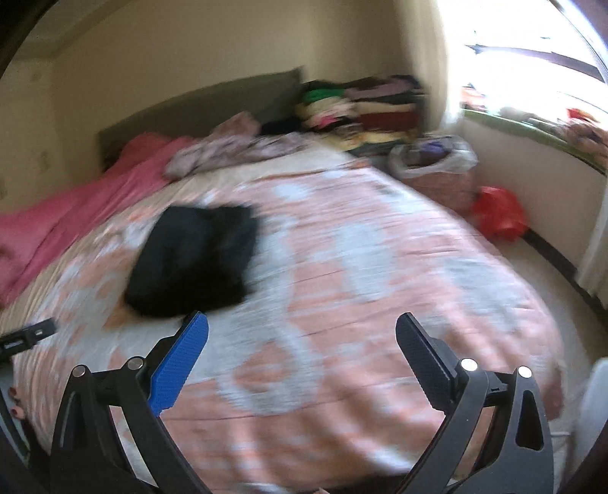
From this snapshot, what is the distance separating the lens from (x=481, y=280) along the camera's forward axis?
0.766 ft

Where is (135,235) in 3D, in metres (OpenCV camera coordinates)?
(-0.437, -0.038, 0.497)

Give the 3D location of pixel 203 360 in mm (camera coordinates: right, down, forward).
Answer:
(-101, 112, 204)

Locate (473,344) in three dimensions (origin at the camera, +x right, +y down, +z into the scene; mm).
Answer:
(168, 93, 169)

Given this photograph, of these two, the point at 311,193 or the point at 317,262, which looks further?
the point at 311,193

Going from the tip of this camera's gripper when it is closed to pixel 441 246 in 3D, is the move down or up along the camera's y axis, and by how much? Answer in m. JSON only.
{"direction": "up", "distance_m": 0.041}

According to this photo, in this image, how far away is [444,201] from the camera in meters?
1.21

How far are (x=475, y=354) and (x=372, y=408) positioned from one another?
0.11 m

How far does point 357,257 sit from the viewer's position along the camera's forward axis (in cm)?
30.5

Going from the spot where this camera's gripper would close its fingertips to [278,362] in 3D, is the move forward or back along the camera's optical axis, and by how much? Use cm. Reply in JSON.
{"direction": "forward", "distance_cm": 6.6}

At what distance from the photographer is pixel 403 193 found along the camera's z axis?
18.57 inches

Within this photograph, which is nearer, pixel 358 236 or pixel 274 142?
pixel 358 236

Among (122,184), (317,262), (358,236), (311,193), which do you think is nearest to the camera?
(317,262)

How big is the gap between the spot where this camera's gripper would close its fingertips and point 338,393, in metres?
0.09

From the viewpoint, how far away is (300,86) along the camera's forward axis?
1.73 metres

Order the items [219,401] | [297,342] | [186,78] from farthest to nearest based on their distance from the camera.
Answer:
[186,78] → [297,342] → [219,401]

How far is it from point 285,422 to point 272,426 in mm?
11

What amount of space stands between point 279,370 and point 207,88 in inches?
90.60

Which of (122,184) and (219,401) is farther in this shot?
(122,184)

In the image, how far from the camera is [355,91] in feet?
4.72

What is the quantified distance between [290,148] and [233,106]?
3.821 ft

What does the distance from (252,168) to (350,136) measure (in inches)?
35.77

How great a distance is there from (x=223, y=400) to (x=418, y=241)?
0.32 meters

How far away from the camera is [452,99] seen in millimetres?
1082

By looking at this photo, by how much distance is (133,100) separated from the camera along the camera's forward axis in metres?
1.51

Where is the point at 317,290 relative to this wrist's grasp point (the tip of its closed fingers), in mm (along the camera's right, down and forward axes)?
(16, 10, 136)

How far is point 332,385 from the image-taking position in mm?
171
